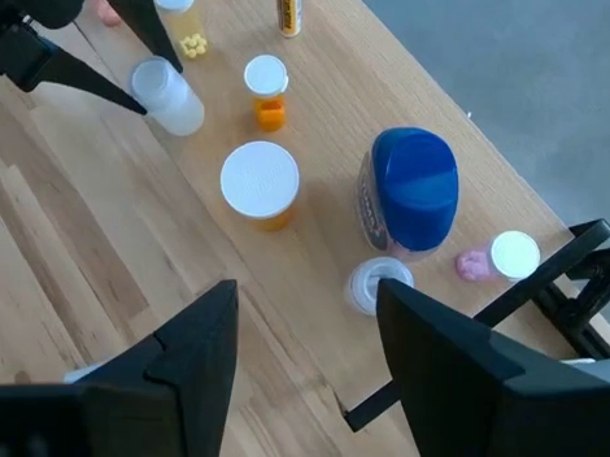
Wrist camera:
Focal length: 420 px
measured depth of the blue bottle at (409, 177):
21.1 centimetres
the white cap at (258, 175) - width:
4.4 centimetres
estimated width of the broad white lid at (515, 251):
2.6 centimetres
